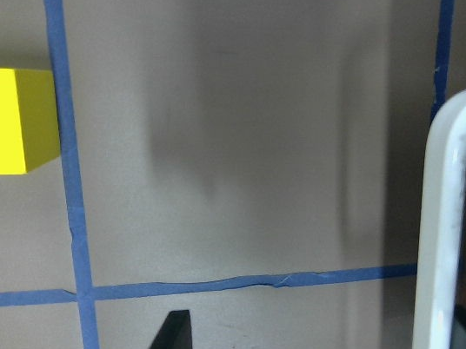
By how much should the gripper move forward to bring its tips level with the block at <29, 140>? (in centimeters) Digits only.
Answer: 4.9
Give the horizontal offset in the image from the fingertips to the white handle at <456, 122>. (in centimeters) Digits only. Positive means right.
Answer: 5.3
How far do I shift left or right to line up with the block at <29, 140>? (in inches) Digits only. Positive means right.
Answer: -5.5
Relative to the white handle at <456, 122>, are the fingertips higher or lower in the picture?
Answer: lower
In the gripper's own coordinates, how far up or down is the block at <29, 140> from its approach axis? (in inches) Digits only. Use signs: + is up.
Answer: 2.7
